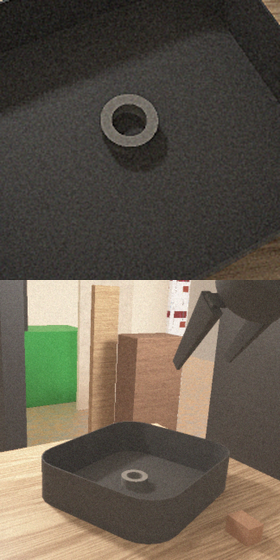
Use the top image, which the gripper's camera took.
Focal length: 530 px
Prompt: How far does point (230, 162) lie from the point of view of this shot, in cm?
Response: 49.1 cm

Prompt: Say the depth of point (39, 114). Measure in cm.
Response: 49.3 cm

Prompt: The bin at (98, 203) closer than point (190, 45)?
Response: Yes

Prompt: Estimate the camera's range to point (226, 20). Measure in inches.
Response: 21.3 in

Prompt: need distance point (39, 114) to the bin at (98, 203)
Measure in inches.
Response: 4.0 in

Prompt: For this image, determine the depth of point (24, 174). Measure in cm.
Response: 46.9 cm

